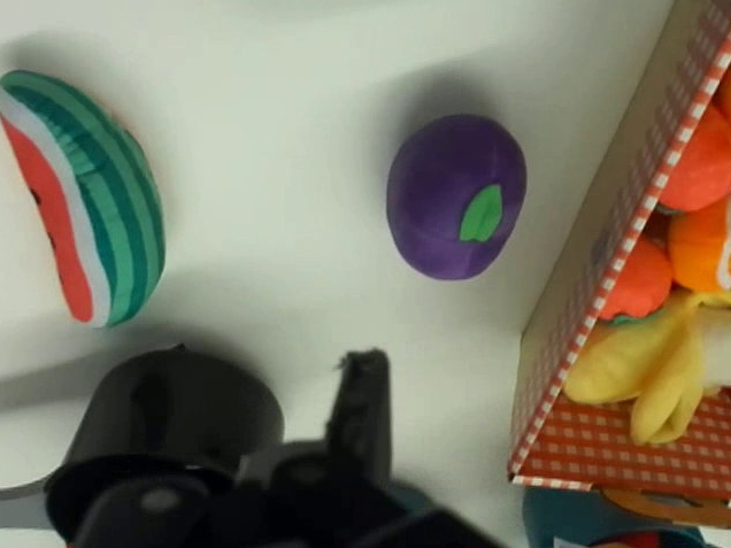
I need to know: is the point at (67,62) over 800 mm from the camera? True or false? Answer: False.
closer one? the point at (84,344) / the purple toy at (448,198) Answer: The purple toy at (448,198).
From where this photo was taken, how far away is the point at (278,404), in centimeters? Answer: 50.4 cm.
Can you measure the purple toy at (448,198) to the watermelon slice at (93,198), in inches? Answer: 6.2 in.
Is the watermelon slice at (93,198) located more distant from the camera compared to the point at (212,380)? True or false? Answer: False.
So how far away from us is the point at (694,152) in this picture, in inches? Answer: 15.0 in.
